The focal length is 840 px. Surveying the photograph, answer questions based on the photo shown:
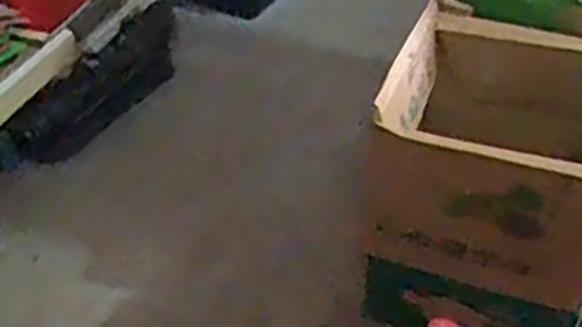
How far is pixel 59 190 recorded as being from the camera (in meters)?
1.435

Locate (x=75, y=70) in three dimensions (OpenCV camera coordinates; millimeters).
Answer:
(-357, -154, 1453)

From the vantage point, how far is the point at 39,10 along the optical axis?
1.347 m

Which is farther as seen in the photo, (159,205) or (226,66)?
(226,66)

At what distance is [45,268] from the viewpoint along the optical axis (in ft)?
4.126

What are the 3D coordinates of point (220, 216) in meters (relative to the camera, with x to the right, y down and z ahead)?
(-0.116, 0.088, 1.410)

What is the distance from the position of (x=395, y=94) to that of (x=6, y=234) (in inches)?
32.31

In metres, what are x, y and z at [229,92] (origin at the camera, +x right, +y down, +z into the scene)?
(-0.113, -0.130, 1.585)

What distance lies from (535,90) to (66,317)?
28.21 inches

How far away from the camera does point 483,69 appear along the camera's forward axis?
0.880 m

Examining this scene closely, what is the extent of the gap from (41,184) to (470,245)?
2.853 feet

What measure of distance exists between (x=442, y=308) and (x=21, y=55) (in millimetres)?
781

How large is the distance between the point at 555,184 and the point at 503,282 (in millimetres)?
146

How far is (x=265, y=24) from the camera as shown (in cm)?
181.2

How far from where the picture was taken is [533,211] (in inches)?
28.31

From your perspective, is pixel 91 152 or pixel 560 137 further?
pixel 91 152

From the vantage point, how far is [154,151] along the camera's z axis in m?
1.514

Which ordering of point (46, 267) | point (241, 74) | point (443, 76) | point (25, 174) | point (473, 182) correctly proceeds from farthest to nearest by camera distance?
point (241, 74) → point (25, 174) → point (46, 267) → point (443, 76) → point (473, 182)

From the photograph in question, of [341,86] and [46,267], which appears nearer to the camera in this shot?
[46,267]

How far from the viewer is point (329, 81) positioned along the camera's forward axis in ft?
5.122

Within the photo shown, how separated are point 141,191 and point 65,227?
14.0 centimetres

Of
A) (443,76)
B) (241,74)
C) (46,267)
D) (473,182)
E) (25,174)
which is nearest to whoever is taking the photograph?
(473,182)

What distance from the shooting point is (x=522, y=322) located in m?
0.823
